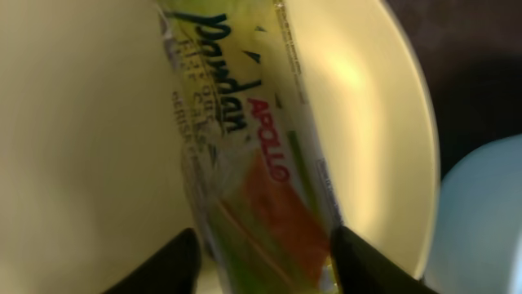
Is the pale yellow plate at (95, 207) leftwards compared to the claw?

yes

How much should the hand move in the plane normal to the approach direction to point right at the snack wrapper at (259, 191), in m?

0.000 metres to the left, then 0.019 metres up

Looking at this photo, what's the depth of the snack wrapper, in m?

0.091 metres

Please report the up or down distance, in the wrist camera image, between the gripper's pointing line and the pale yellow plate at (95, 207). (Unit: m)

0.011 metres up

